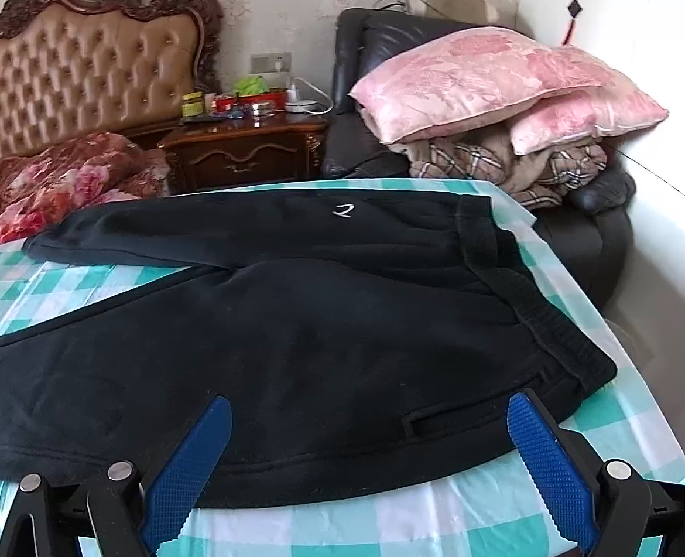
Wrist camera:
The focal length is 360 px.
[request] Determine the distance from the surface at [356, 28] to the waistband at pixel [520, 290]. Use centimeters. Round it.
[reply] About 123 centimeters apart.
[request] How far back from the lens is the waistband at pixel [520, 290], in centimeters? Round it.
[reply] Looks like 31 centimeters.
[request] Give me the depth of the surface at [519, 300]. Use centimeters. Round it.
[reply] Approximately 30 centimeters.
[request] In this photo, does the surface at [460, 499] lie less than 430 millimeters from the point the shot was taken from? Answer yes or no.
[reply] Yes.
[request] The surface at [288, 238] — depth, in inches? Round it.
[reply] 17 inches or so.
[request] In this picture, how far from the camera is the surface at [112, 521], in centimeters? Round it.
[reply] It's 5 centimeters away.
